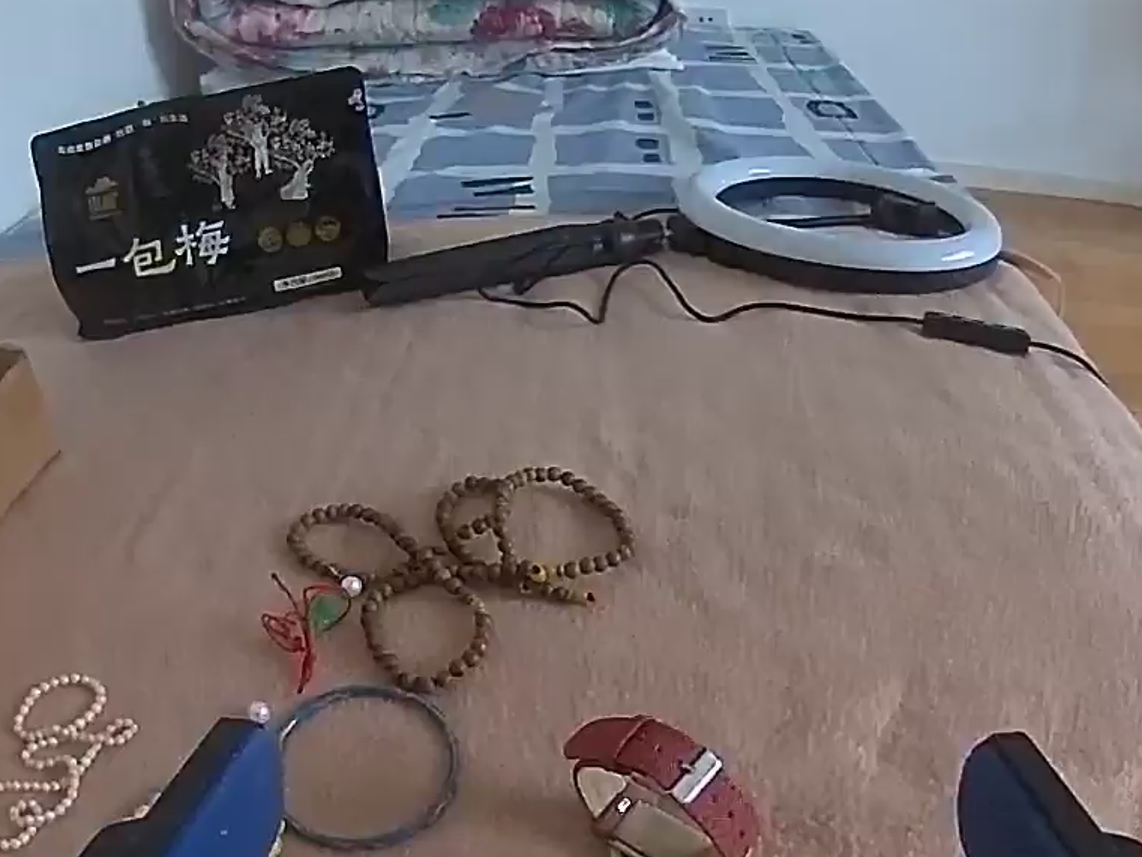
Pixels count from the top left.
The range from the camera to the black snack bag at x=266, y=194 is 55.8 centimeters.
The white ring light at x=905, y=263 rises 3.5 centimeters from the bed.
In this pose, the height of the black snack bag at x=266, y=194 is 13.7 centimeters.
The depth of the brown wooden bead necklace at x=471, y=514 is 41.2 centimeters.
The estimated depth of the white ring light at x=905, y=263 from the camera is 58.0 centimeters.
